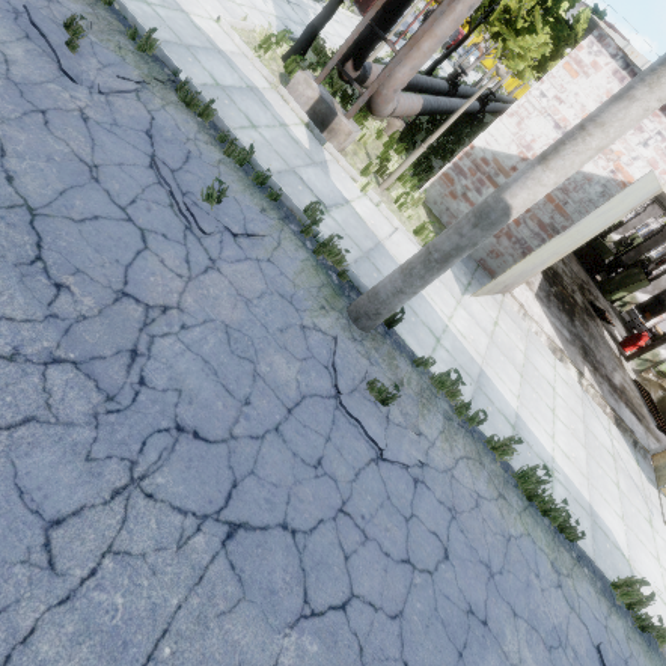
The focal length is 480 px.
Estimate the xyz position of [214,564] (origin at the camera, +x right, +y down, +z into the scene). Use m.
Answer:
(-0.92, 1.76, 3.75)

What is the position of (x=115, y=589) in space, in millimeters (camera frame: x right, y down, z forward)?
(-1441, 1683, 3188)

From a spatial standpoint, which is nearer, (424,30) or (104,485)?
(104,485)

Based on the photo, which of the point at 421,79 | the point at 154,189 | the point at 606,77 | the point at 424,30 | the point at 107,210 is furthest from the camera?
the point at 421,79

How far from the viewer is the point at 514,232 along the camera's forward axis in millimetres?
12159

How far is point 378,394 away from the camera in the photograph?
629 cm

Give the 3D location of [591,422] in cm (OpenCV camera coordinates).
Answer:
(593, 204, 1170)

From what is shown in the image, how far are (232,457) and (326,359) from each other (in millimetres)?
2071

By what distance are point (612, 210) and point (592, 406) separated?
5.11 m

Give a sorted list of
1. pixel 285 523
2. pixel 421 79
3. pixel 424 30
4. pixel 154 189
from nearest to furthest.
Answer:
pixel 285 523 < pixel 154 189 < pixel 424 30 < pixel 421 79

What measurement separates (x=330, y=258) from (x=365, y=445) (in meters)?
3.09

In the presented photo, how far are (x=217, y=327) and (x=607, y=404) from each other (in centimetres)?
1163

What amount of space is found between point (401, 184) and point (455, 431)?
7.15 metres

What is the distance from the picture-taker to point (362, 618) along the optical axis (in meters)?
4.43

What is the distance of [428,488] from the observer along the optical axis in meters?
6.10

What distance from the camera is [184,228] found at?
558 centimetres

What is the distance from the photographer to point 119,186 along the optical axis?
17.1ft

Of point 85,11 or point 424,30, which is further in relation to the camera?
point 424,30

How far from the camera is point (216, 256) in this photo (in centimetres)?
570

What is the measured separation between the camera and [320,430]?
5.34 meters

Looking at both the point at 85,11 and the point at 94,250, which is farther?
the point at 85,11

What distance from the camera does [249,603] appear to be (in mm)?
3779

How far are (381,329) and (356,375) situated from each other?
1360 mm
